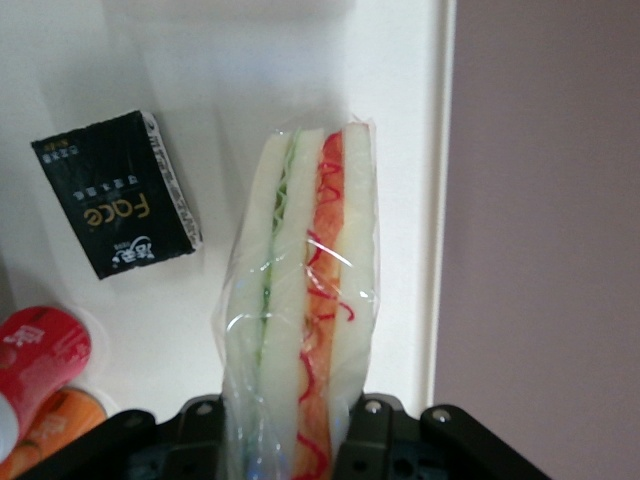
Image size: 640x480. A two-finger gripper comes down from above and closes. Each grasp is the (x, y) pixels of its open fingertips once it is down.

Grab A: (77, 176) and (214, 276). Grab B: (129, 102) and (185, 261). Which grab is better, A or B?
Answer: B

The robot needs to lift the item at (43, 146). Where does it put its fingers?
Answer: [[60, 219], [208, 166]]

